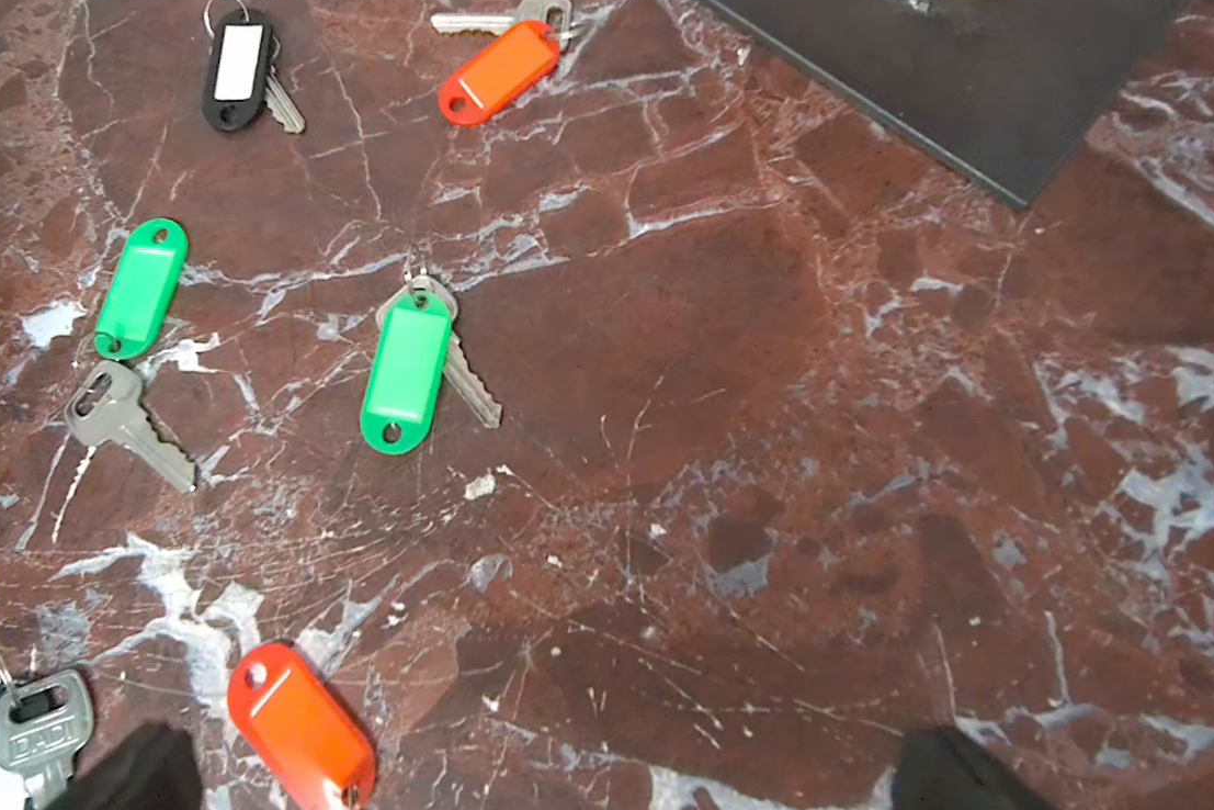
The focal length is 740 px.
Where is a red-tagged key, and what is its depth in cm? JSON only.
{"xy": [294, 718], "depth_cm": 19.8}
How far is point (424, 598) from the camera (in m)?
0.208
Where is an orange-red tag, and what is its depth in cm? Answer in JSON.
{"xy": [520, 55], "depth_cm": 26.5}
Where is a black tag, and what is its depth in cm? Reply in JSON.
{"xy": [242, 49], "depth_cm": 27.6}
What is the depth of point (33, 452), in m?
0.234
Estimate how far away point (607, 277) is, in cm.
23.8
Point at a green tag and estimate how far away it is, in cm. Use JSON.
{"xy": [147, 274], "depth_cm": 24.9}
